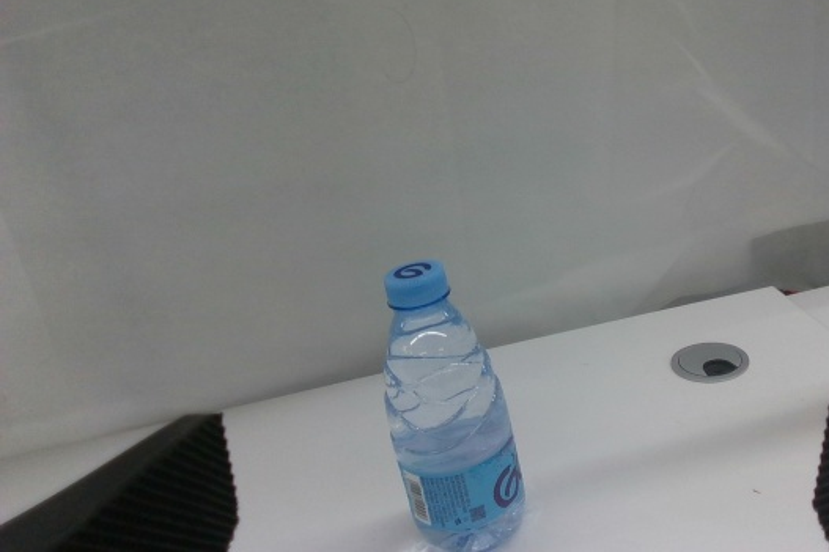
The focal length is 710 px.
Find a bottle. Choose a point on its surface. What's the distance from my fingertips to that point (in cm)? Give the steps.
Where the fingertips would meet: at (536, 465), depth ≈ 11.9 cm
Bottle: at (445, 404), depth ≈ 37.2 cm
Ahead = object depth - fingertip depth = 37.2 - 11.9 = 25.3 cm
Right of the fingertips ≈ -3.2 cm
Down from the fingertips ≈ 3.7 cm
Distance = √(ahead² + right² + down²) = √(25.3² + (-3.2)² + 3.7²) = 25.8 cm
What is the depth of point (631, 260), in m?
0.673
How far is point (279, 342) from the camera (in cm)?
62.6
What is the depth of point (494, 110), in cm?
58.7
